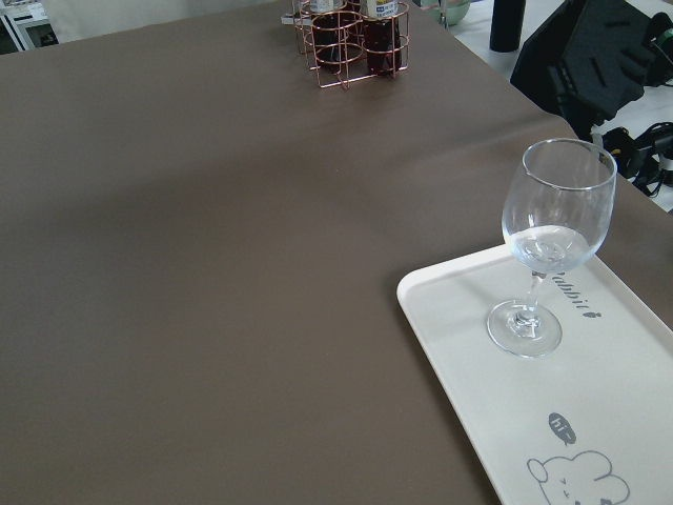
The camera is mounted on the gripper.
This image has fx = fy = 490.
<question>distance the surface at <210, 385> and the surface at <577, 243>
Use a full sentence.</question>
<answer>A string stretched from the surface at <210, 385> to the surface at <577, 243> would measure 14 in.</answer>
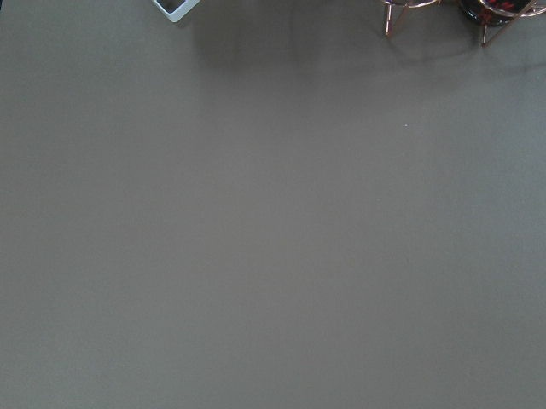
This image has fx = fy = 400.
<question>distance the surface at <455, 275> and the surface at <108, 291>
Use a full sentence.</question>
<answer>A string stretched from the surface at <455, 275> to the surface at <108, 291> would measure 13 in.</answer>
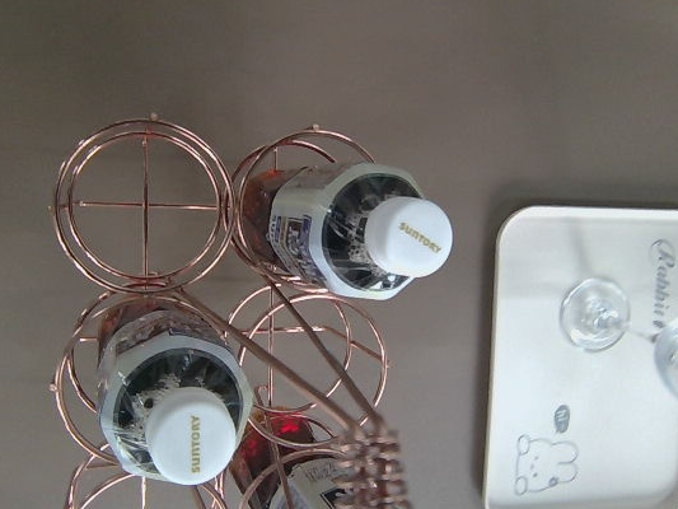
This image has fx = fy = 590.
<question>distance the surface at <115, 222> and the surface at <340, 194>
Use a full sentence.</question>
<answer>A string stretched from the surface at <115, 222> to the surface at <340, 194> would measure 10 in.</answer>
